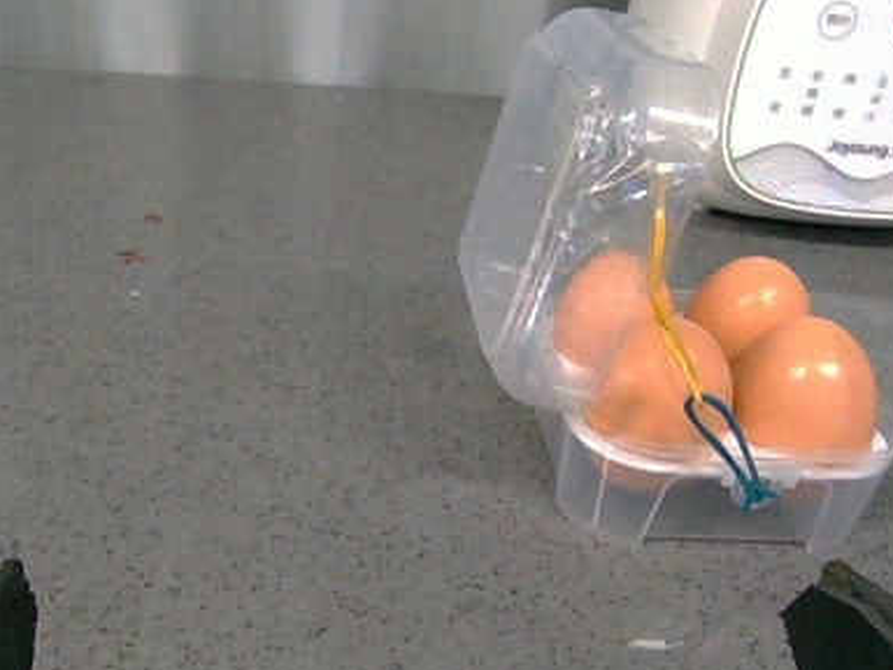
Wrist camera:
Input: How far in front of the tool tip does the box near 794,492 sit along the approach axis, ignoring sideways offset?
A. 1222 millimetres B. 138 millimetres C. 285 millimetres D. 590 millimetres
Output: B
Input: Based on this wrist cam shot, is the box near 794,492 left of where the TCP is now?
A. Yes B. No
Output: B
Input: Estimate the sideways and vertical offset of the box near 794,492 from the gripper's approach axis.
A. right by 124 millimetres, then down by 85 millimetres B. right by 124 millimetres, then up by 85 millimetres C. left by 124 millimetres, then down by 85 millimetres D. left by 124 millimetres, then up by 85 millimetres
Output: A
